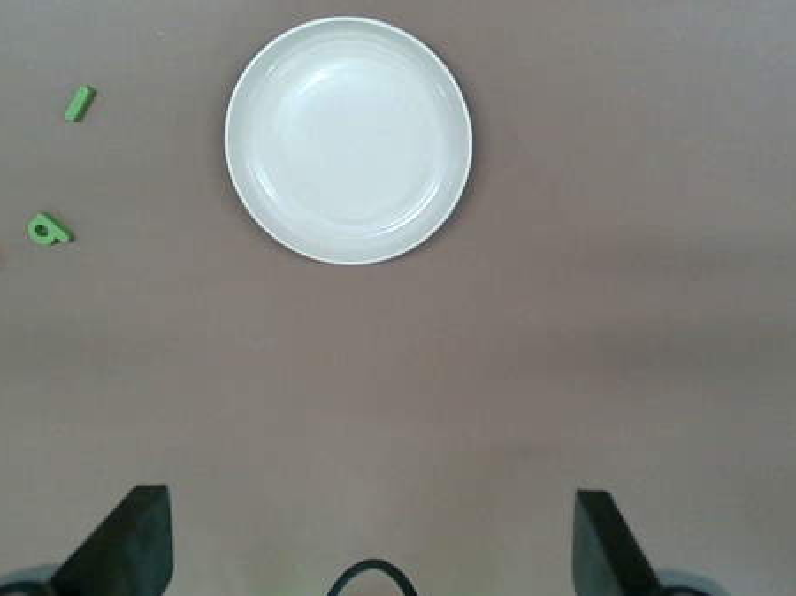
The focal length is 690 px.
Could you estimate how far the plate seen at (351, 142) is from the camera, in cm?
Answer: 57.2 centimetres
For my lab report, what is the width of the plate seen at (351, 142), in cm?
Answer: 19.8 centimetres
